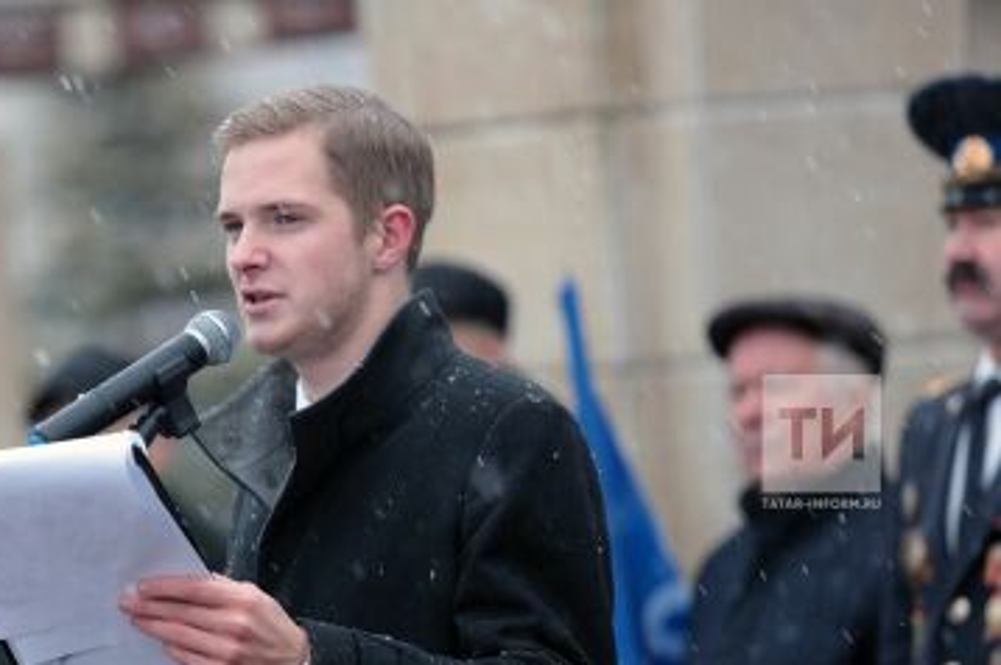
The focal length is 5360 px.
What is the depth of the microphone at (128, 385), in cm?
623.5
